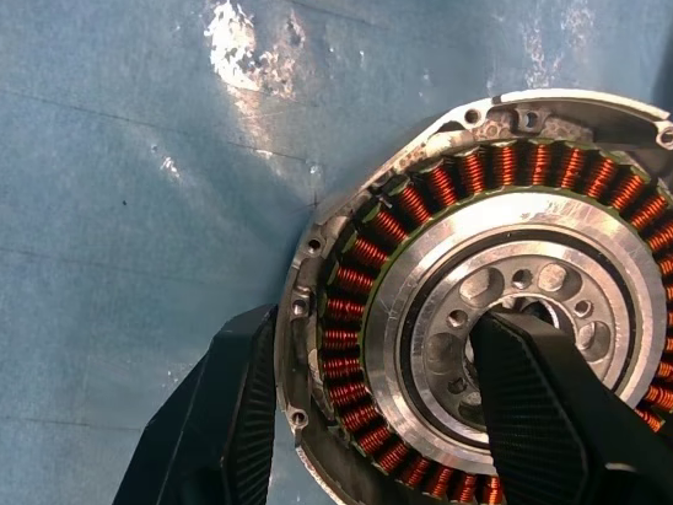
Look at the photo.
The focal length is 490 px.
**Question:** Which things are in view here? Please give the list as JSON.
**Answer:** ["metal housing", "copper windings", "metal ring", "central hub with holes", "black gripper fingers", "scuffed blue surface"]

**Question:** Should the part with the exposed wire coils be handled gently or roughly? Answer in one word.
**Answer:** Gently

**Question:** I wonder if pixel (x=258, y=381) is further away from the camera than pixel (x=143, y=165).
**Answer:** no

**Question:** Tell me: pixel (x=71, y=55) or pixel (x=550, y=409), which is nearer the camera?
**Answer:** Pixel (x=550, y=409) is in front.

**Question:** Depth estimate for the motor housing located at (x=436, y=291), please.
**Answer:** That's 95 mm.

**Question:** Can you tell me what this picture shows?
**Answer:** A black two-fingered gripper is reaching over a round metal motor part with a ring of copper windings, resting on a worn blue surface.

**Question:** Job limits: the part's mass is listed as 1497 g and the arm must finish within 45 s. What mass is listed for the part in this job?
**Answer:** 1497 g

